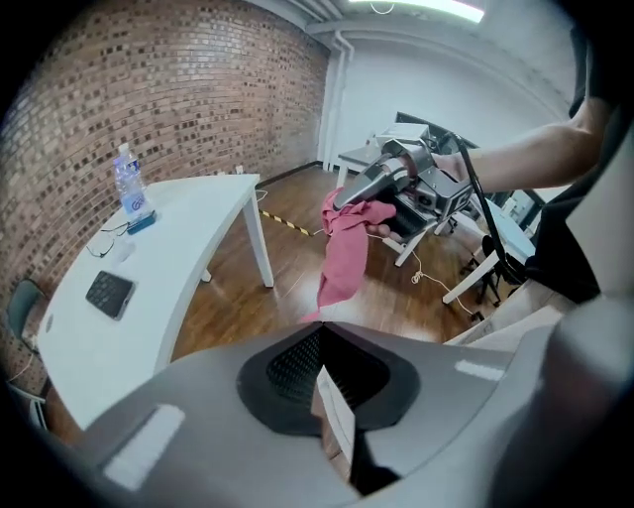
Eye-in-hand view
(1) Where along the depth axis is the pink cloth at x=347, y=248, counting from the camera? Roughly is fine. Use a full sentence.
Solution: Seen from the camera, the pink cloth at x=347, y=248 lies at a depth of 0.20m.
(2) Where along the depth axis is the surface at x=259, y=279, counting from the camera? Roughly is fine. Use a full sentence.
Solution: Seen from the camera, the surface at x=259, y=279 lies at a depth of 1.07m.
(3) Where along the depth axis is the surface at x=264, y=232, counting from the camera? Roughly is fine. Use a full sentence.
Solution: Seen from the camera, the surface at x=264, y=232 lies at a depth of 1.44m.
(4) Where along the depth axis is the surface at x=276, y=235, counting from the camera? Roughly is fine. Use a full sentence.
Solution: Seen from the camera, the surface at x=276, y=235 lies at a depth of 1.43m.
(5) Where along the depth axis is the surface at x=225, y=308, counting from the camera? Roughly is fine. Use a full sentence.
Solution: Seen from the camera, the surface at x=225, y=308 lies at a depth of 0.88m.
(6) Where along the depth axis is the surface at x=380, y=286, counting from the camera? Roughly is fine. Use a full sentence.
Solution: Seen from the camera, the surface at x=380, y=286 lies at a depth of 1.15m.
